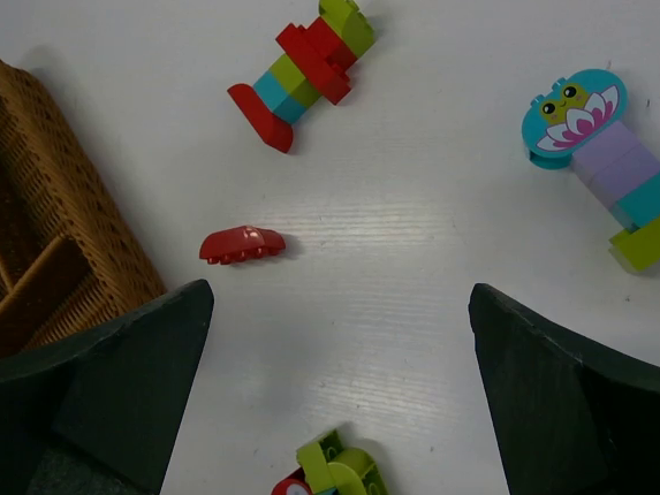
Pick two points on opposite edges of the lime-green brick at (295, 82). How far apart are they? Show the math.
True size ≈ 4.3 cm
Edges: (277, 61), (313, 104)
Size in the image = √((313 - 277)² + (104 - 61)²) = 56 px
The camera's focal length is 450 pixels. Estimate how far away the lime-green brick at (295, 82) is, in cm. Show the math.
Distance from the camera = focal length · true size / size in the image = 450 · 4.3 / 56 = 34.6 cm
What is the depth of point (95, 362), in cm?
8.6
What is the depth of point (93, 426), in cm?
8.6
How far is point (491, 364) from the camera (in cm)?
12.7
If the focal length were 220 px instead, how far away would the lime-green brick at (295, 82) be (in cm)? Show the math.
Distance from the camera = focal length · true size / size in the image = 220 · 4.3 / 56 = 16.9 cm
